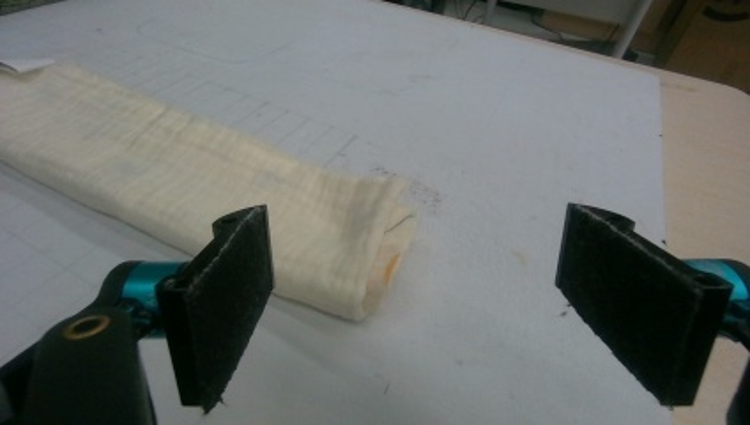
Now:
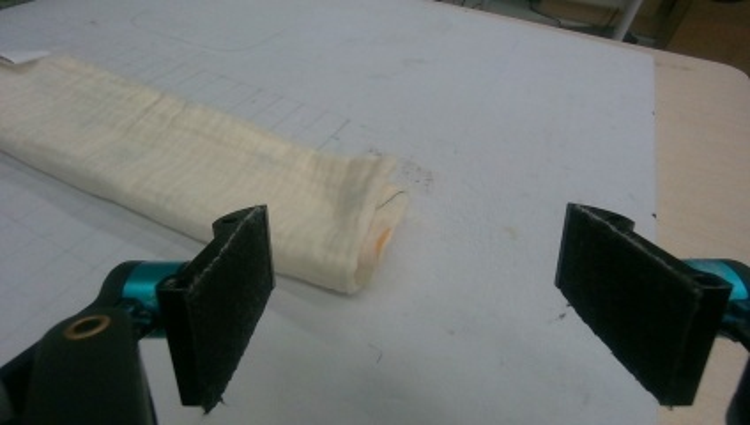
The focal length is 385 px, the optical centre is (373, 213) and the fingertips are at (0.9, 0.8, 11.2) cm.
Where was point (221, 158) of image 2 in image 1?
[227, 175]
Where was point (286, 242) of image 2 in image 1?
[292, 265]
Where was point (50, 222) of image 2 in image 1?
[50, 237]
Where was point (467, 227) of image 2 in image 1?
[476, 251]
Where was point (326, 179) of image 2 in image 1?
[333, 200]
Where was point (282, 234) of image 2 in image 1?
[288, 257]
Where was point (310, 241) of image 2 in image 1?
[317, 266]
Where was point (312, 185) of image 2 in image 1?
[318, 205]
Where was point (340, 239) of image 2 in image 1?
[348, 264]
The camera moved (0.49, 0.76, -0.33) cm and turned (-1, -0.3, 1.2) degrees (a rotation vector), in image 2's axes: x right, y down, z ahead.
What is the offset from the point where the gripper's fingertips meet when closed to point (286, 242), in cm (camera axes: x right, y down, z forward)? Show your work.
In image 1: (292, 265)
Lens distortion: small
Without the rotation = (292, 265) rotated by (1, 0.3, -1.2) degrees = (295, 260)
Parallax in y = 260 - 242 = 18 px
Pixels from centre = 260 - 213 = 47 px
Depth = (focal length * move down - pixels from centre * move ahead) / parallax = (385 * 0.76 - 47 * (-0.33)) / 18 = (292.6 - (-15.51)) / 18 = 308.11 / 18 = 17.1 cm
Right of the camera = (x - centre x) * depth / focal length = (286 - 373) * 17.1 / 385 = -3.9 cm
Down from the camera = (y - centre y) * depth / focal length = (242 - 213) * 17.1 / 385 = 1.3 cm
From the fingertips = (right, down, depth) - fingertips = (-3.9, 1.3, 17.1) - (0.9, 0.8, 11.2) = (-4.8, 0.5, 5.9) cm
Would closing now pinch that exact spot? no
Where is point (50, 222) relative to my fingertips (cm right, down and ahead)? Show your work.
In image 1: (50, 237)
Lens distortion: small
Without the rotation = (50, 237) rotated by (1, 0.3, -1.2) degrees = (54, 237)
Parallax in y = 237 - 222 = 15 px
Pixels from centre = 237 - 213 = 24 px
Depth = (focal length * move down - pixels from centre * move ahead) / parallax = (385 * 0.76 - 24 * (-0.33)) / 15 = (292.6 - (-7.92)) / 15 = 300.52 / 15 = 20.0 cm
Right of the camera ≈ -17.0 cm
Down from the camera ≈ 0.5 cm
From the fingertips = (right, down, depth) - fingertips = (-17.0, 0.5, 20.0) - (0.9, 0.8, 11.2) = (-17.9, -0.3, 8.8) cm
Would closing now pinch that exact spot? no
